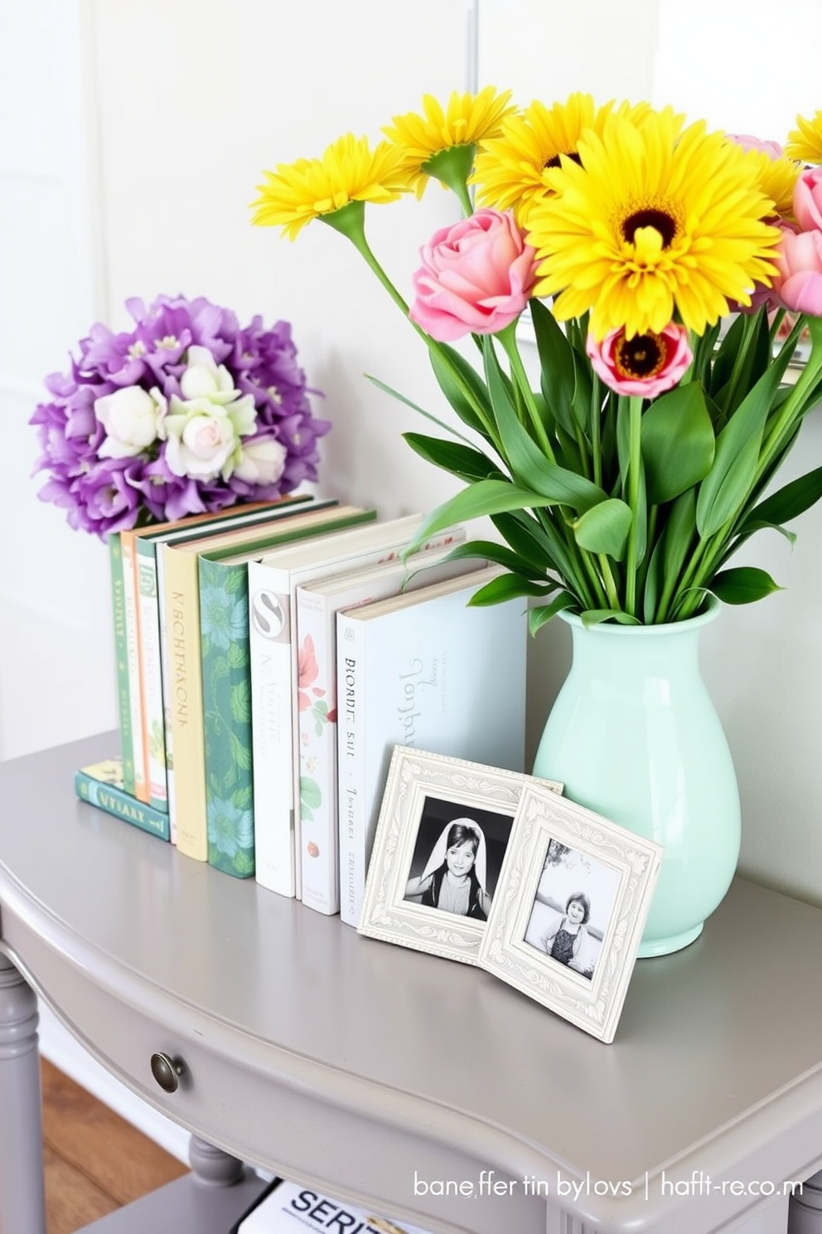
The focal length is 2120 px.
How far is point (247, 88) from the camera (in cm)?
165.5
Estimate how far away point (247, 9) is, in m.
1.63
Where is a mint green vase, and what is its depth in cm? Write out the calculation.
Position in the image: (650, 761)
Endpoints: (610, 624), (697, 937)
Apparent size = sqrt((697 - 610)^2 + (937 - 624)^2) = 325 px
Actual size: about 19.4 cm
Depth = focal length * actual size / apparent size = 2120 * 19.4 / 325 = 126.5 cm
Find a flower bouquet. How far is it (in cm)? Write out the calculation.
Position in the image: (176, 419)
Endpoints: (41, 455), (305, 384)
Apparent size = sqrt((305 - 41)^2 + (455 - 384)^2) = 273 px
Actual size: about 20.0 cm
Depth = focal length * actual size / apparent size = 2120 * 20.0 / 273 = 155.3 cm
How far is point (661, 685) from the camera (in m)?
1.26
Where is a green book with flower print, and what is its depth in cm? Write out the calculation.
Position in the image: (235, 692)
Endpoints: (214, 865), (283, 528)
Apparent size = sqrt((283 - 214)^2 + (865 - 528)^2) = 344 px
Actual size: about 23.1 cm
Depth = focal length * actual size / apparent size = 2120 * 23.1 / 344 = 142.4 cm
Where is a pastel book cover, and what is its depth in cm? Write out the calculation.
Position in the image: (286, 682)
Endpoints: (257, 877), (323, 537)
Apparent size = sqrt((323 - 257)^2 + (877 - 537)^2) = 346 px
Actual size: about 22.8 cm
Depth = focal length * actual size / apparent size = 2120 * 22.8 / 346 = 139.7 cm
